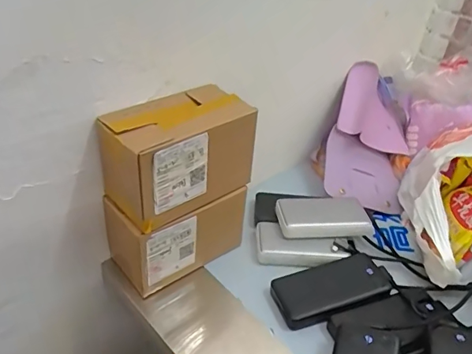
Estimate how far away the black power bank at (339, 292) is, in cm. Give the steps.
Opposite edges: (278, 308), (384, 272)
Real span ≈ 15.7 cm
Span in pixels = sqrt((384 - 278)^2 + (308 - 272)^2) = 112 px
Focal length ≈ 450 px
Depth = focal length * real span / span in pixels = 450 * 15.7 / 112 = 63.1 cm
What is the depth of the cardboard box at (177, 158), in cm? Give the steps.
Opposite edges: (103, 178), (255, 133)
Real span ≈ 20.8 cm
Span in pixels = sqrt((255 - 103)^2 + (178 - 133)^2) = 159 px
Depth = focal length * real span / span in pixels = 450 * 20.8 / 159 = 58.9 cm
